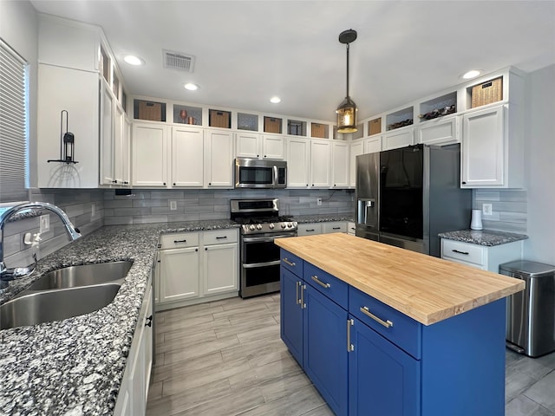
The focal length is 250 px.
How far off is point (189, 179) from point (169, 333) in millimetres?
1791

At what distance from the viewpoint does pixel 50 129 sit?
163cm

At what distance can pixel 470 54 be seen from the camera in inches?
83.4

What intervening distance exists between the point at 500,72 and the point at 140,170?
3.94 m

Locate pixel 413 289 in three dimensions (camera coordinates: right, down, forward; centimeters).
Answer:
(58, 35, 106)

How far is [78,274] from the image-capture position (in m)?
1.50

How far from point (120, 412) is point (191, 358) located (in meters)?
1.50

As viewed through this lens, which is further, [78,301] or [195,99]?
[195,99]

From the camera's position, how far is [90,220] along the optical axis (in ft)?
8.19

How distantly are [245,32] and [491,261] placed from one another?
111 inches

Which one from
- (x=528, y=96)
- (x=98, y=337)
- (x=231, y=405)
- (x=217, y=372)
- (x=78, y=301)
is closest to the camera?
(x=98, y=337)

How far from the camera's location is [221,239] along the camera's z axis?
10.2 ft

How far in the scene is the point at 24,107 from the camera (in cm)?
148

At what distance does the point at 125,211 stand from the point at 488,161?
4141 mm

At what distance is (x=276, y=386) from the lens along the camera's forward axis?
1.78m

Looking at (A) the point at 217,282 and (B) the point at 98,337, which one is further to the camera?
(A) the point at 217,282

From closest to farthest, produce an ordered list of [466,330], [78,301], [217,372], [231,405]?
1. [466,330]
2. [78,301]
3. [231,405]
4. [217,372]

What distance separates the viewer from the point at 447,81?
2.63m

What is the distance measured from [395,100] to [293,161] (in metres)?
1.57

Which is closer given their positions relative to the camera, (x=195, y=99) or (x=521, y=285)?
(x=521, y=285)

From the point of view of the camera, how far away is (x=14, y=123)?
4.52ft

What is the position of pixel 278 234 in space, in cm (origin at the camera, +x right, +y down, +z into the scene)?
(2, 35, 330)

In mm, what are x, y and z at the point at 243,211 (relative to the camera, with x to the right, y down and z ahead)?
(-503, 57, 3639)
